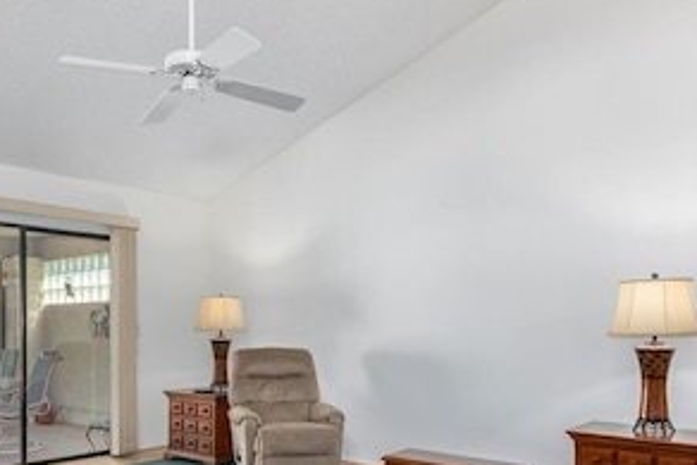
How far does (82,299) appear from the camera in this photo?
19.0 ft

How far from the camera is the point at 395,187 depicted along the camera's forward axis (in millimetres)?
5289

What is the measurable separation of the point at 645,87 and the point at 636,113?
155 mm

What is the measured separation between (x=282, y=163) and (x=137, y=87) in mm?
1821

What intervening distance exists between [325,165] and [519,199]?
5.91 ft

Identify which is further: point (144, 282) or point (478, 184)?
point (144, 282)

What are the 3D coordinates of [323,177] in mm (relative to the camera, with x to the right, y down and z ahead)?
(-253, -440, 5772)

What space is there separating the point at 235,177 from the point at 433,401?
296 cm

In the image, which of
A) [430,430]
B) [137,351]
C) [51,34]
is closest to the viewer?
[51,34]

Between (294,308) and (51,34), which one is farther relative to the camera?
(294,308)

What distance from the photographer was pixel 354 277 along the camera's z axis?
5.46m

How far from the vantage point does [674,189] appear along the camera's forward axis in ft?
13.5

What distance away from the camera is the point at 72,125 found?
4.77m

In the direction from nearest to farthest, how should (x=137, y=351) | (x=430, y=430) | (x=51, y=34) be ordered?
(x=51, y=34) → (x=430, y=430) → (x=137, y=351)

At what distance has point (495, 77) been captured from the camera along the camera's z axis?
4893mm

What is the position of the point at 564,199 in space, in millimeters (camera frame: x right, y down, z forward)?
(1386, -175, 4485)

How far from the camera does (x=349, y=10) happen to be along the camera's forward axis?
14.6ft

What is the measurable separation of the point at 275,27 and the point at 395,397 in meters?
2.84

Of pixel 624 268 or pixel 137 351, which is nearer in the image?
pixel 624 268

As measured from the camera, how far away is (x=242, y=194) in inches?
252

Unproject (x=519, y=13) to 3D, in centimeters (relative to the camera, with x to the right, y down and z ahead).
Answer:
(112, -144, 485)

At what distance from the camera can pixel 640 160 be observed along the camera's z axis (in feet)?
14.0

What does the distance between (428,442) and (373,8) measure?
3083mm
